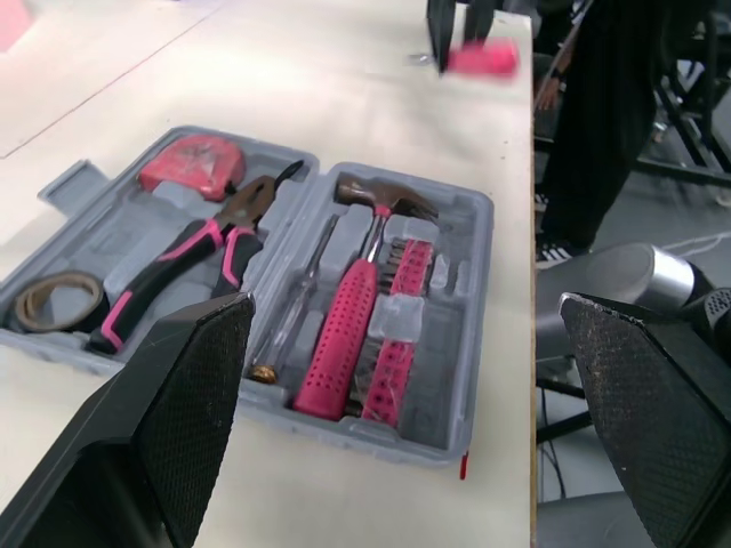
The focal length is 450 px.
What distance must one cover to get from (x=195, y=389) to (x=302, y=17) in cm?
59.9

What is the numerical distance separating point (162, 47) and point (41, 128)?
0.177 m

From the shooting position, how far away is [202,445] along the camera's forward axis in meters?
0.074

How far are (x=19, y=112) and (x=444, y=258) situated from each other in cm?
36.7

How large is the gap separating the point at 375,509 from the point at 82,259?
21.5 centimetres

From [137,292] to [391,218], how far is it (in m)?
0.161

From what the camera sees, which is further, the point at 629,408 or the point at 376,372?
the point at 376,372

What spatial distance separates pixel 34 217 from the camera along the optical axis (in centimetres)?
29.0

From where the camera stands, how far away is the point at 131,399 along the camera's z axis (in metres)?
0.060

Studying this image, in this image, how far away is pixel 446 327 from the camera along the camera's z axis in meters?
0.258

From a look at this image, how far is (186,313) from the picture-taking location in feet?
0.265

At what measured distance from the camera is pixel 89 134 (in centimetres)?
35.6

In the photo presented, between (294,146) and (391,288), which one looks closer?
(391,288)

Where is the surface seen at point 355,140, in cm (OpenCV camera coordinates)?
(-0.9, -11.5, 39.0)

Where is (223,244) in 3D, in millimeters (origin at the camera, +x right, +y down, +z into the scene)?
(-89, -18, 281)

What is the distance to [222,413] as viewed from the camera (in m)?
0.083

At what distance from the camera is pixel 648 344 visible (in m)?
0.073

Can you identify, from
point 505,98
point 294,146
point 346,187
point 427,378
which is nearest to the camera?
point 427,378

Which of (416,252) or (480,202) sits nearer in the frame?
(416,252)

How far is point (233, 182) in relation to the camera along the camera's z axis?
12.50 inches

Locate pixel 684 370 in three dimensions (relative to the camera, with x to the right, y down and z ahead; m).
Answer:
(0.047, 0.014, 0.065)

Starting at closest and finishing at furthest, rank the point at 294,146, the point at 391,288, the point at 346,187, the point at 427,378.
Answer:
1. the point at 427,378
2. the point at 391,288
3. the point at 346,187
4. the point at 294,146

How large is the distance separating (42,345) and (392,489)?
0.592ft
